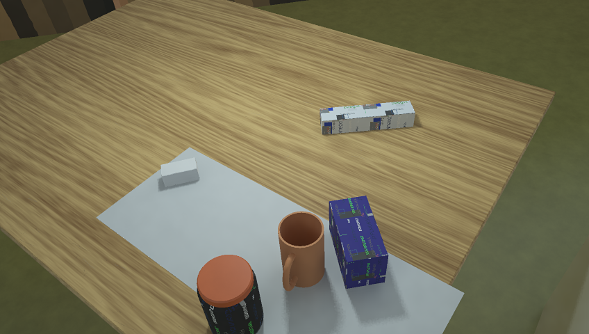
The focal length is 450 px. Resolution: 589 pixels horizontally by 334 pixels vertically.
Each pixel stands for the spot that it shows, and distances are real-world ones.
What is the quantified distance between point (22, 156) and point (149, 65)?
1.383 feet

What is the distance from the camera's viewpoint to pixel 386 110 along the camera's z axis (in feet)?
3.271

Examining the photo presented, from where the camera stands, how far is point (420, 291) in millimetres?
716

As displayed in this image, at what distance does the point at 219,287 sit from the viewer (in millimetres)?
608

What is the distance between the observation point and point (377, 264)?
2.275ft

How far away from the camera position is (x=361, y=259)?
0.678 metres

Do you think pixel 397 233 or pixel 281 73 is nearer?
pixel 397 233

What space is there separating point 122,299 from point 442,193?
0.599 metres

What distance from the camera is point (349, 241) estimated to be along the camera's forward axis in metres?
0.704

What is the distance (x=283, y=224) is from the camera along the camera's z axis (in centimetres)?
70.4

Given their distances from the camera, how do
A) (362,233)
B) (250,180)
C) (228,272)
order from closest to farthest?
(228,272)
(362,233)
(250,180)

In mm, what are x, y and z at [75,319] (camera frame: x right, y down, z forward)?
(-768, 534, 1590)

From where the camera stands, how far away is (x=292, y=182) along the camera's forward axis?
90.8 cm

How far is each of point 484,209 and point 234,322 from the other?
0.497 meters

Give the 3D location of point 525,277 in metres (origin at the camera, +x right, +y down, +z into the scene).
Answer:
(0.818, 0.390, 1.607)

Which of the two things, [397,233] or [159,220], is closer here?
[397,233]

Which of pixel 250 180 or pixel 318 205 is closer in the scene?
pixel 318 205

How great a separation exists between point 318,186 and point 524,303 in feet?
3.475

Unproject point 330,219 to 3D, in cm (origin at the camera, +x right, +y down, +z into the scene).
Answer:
(6.2, 9.0, 77.6)

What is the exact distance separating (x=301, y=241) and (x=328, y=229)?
0.251 ft

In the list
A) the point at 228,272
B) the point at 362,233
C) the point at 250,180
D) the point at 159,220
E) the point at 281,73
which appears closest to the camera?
the point at 228,272

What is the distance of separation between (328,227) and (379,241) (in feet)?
0.451

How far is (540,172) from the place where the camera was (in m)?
1.969
